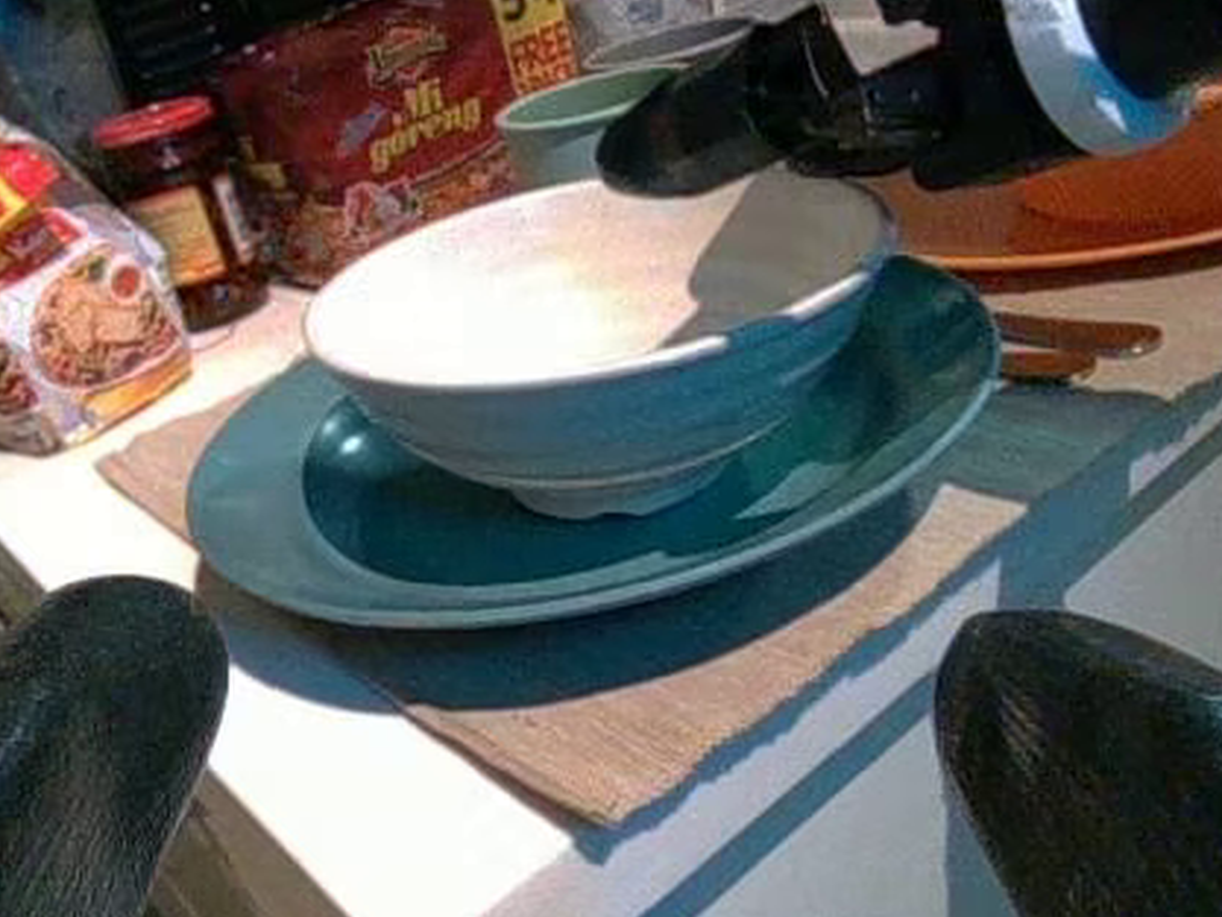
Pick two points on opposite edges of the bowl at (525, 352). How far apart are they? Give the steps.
Actual span ≈ 12.7 cm
Endpoints: (321, 361), (848, 338)
Apparent span = √((848 - 321)² + (361 - 338)²) = 528 px
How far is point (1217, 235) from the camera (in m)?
0.372
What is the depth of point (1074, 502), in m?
0.316
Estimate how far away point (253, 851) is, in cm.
29.0
